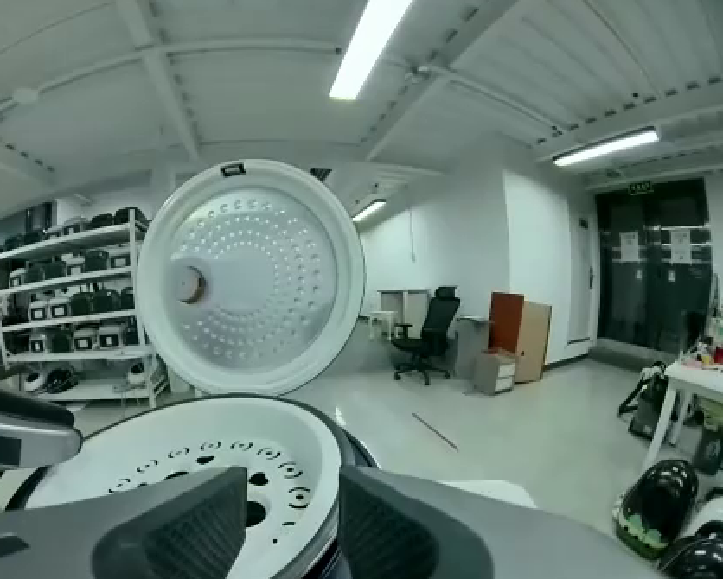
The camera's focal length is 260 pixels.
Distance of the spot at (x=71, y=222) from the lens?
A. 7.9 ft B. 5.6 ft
B
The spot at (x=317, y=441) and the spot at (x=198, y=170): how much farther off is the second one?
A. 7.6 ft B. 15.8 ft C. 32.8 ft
A
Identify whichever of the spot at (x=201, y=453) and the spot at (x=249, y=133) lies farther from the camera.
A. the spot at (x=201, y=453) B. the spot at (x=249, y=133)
B
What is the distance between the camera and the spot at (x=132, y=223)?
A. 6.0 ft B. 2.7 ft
A
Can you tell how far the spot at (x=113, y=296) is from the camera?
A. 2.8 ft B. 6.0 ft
B
